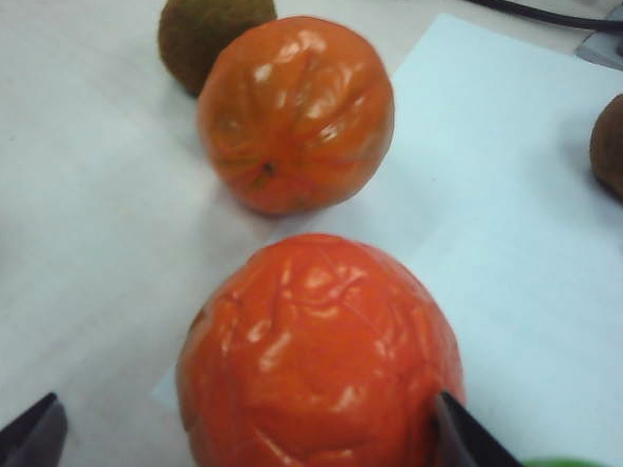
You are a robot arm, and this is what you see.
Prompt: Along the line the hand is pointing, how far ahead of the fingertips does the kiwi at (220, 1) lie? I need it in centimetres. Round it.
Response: Approx. 18 centimetres

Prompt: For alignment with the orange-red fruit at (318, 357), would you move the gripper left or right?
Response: Right

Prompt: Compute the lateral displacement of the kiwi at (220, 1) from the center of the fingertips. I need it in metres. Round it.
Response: 0.03 metres to the left

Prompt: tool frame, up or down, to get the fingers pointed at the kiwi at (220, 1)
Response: Up

